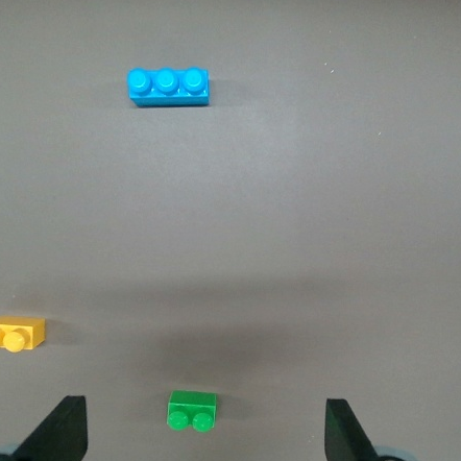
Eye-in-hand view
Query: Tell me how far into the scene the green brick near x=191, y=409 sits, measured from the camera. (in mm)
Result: Approximately 529 mm.
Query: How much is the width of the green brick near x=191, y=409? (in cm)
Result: Approximately 6.4 cm.
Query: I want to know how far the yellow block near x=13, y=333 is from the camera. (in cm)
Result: Approximately 49.5 cm.
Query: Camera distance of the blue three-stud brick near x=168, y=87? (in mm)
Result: Approximately 461 mm.
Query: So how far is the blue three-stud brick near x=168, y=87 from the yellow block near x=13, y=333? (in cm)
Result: Approximately 35.1 cm.
